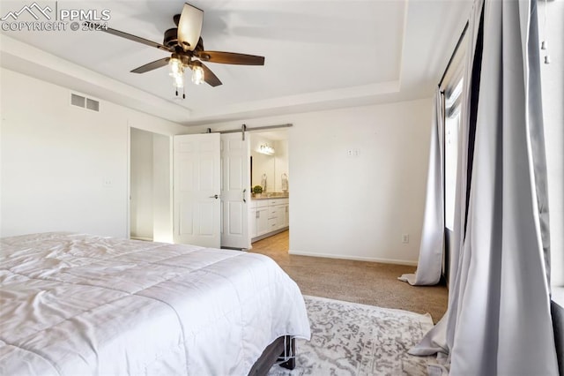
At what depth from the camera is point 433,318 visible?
2150mm

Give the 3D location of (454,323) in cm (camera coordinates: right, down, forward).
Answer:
(93, 73, 138)

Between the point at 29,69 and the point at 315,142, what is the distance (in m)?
3.50

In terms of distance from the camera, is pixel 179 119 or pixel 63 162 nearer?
pixel 63 162

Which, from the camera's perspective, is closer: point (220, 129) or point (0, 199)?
point (0, 199)

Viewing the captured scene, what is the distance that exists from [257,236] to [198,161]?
188 cm

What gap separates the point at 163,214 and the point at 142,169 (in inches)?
43.1

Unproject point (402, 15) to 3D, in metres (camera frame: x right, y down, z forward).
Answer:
(0.95, -1.36, 2.02)

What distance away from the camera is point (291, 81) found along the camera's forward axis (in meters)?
3.28

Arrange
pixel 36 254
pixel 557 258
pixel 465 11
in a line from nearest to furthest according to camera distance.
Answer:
pixel 557 258
pixel 36 254
pixel 465 11

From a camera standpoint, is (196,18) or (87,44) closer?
(196,18)

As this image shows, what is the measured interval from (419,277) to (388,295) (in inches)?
20.6

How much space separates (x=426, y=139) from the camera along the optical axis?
3539mm

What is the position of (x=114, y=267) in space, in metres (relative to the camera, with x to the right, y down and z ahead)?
(-0.79, 0.38, 1.21)

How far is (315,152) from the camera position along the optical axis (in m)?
4.11

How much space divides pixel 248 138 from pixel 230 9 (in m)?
2.65

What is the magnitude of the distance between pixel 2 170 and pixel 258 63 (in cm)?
279

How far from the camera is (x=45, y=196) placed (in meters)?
2.92

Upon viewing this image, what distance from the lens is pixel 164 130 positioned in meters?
4.57

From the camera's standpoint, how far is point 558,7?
3.07ft

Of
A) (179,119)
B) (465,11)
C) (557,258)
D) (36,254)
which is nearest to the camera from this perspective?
(557,258)

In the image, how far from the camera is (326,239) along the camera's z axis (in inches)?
160

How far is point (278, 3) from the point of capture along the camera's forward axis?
1.90 metres
